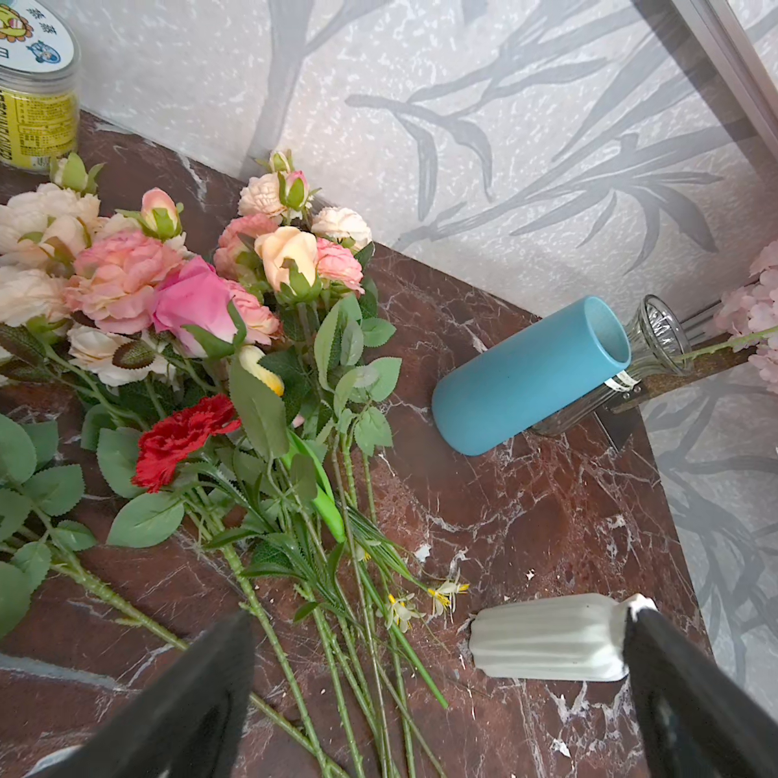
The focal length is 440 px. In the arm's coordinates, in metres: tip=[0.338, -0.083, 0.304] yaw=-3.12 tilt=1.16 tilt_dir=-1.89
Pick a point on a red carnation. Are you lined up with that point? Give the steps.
Red carnation: pixel (181, 433)
Where the gripper would land if lowered vertically: (176, 669)
Error right in the image ≈ -0.047 m
Error up in the image ≈ 0.114 m
Image right, in the arm's axes = (cos(yaw), sin(yaw)) = (cos(-3.12), sin(-3.12)) = (-1.000, -0.022)
Image up, in the arm's axes = (-sin(yaw), cos(yaw)) = (0.022, -1.000)
Move = error right × image right + error up × image up = -0.047 × (-1.000, -0.022) + 0.114 × (0.022, -1.000) = (0.050, -0.113) m
New position = tip + move = (0.338, -0.083) + (0.050, -0.113) = (0.388, -0.196) m
Distance to move = √(0.050² + (-0.113)²) = 0.124 m
Lined up (within 0.02 m)? 0.124 ≥ 0.02, so no
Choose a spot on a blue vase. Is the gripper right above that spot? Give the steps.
Blue vase: pixel (518, 382)
Where the gripper would land if lowered vertically: (176, 669)
Error right in the image ≈ 0.215 m
Error up in the image ≈ 0.227 m
Image right, in the arm's axes = (cos(yaw), sin(yaw)) = (cos(-3.12), sin(-3.12)) = (-1.000, -0.022)
Image up, in the arm's axes = (-sin(yaw), cos(yaw)) = (0.022, -1.000)
Move = error right × image right + error up × image up = 0.215 × (-1.000, -0.022) + 0.227 × (0.022, -1.000) = (-0.210, -0.232) m
New position = tip + move = (0.338, -0.083) + (-0.210, -0.232) = (0.128, -0.315) m
Distance to move = √((-0.210)² + (-0.232)²) = 0.313 m
Lined up (within 0.02 m)? 0.313 ≥ 0.02, so no
